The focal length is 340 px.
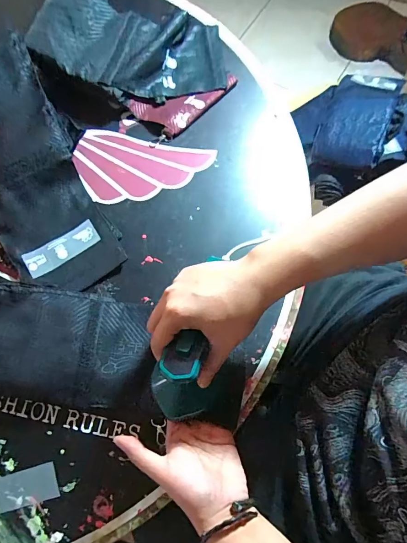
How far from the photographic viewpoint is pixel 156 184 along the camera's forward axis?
1.701 ft

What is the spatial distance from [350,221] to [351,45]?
1.23 m

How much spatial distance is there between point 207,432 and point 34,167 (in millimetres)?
416

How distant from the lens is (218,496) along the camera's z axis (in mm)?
308

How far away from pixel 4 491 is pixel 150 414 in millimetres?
193

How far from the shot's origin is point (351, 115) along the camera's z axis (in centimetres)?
79.5

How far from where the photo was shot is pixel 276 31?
1327 mm

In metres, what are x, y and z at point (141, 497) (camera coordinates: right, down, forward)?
(-0.073, 0.262, 0.372)

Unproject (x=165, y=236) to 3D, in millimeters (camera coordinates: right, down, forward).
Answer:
(-55, -46, 487)

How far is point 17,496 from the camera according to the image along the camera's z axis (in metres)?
0.37

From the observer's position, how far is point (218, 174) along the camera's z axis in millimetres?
522

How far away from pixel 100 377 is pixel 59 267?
0.16 meters

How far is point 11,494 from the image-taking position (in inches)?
14.61

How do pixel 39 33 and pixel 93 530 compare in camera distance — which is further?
pixel 39 33

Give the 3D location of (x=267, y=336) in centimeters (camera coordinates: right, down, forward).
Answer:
(8.1, 8.5, 44.0)

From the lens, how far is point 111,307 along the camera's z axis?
1.434ft

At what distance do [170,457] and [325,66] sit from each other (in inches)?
58.96

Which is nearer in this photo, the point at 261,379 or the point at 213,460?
the point at 213,460

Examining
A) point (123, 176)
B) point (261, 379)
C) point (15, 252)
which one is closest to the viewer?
point (261, 379)

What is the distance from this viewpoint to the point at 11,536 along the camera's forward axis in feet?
1.16

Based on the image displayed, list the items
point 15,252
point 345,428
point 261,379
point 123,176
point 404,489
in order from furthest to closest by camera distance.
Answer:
point 123,176
point 15,252
point 261,379
point 345,428
point 404,489

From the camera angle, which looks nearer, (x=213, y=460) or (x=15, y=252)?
(x=213, y=460)

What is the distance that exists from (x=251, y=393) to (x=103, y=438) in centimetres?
18.8
